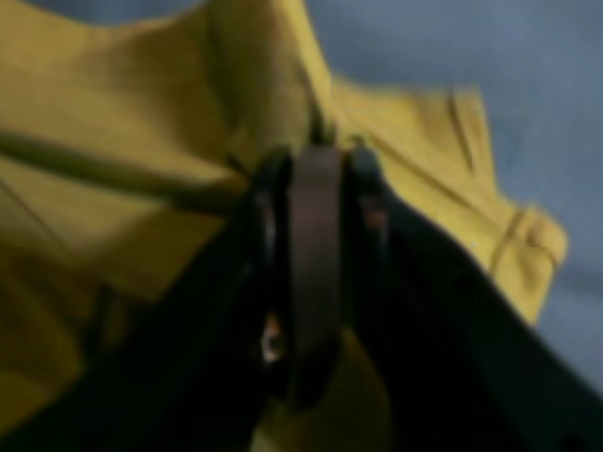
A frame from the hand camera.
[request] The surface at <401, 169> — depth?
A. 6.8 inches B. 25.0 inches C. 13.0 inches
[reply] A
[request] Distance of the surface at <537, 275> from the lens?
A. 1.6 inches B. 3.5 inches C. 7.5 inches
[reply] C
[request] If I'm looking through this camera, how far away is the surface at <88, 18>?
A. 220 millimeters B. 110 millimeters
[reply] A
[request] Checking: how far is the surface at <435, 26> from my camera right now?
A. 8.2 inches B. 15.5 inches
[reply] A
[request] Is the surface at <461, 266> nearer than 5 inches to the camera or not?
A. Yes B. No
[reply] A
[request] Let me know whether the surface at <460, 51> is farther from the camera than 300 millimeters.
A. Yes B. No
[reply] B
